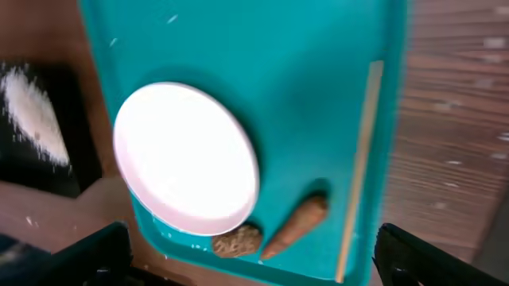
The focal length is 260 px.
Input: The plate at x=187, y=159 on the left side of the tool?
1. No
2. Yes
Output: 2. Yes
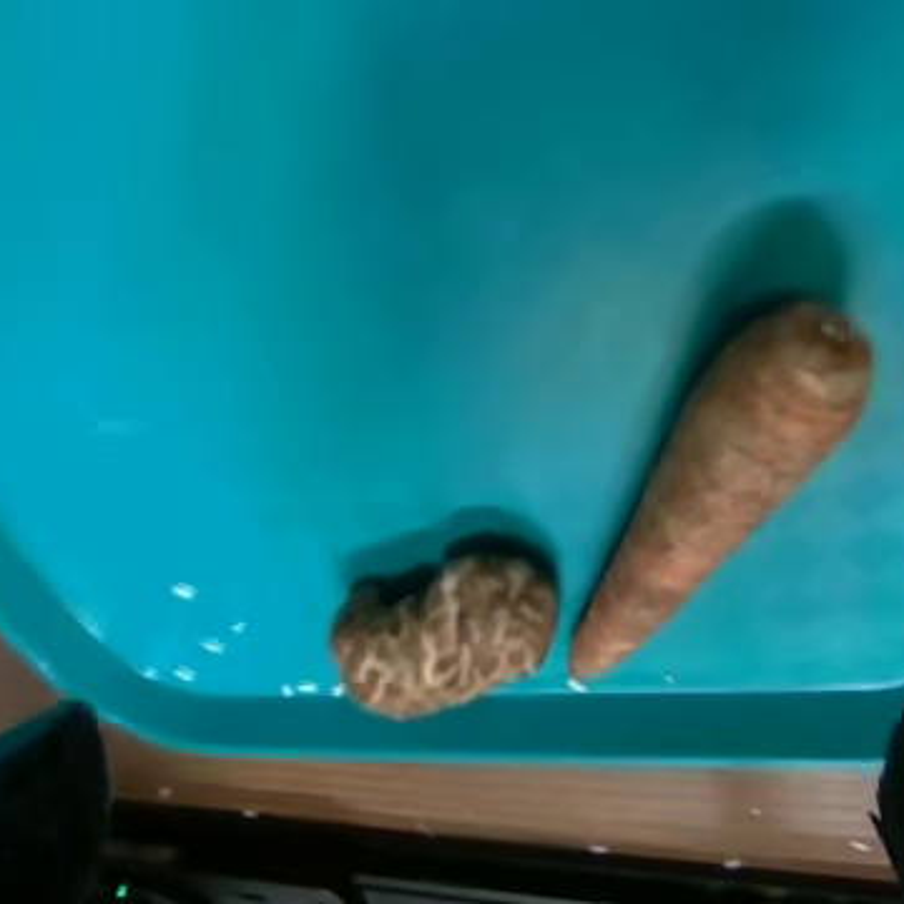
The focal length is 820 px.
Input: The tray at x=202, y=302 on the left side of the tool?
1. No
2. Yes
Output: 2. Yes
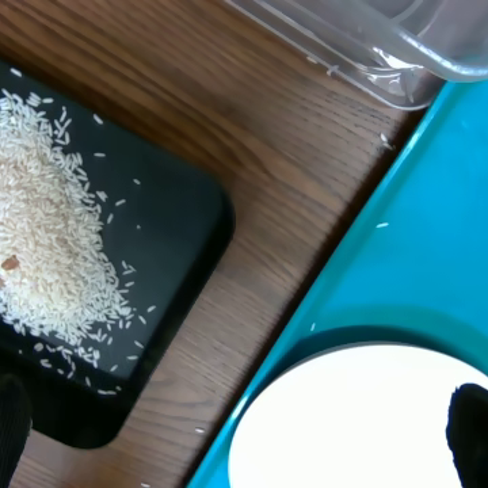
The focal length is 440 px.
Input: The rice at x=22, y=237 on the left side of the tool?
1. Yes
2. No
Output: 1. Yes
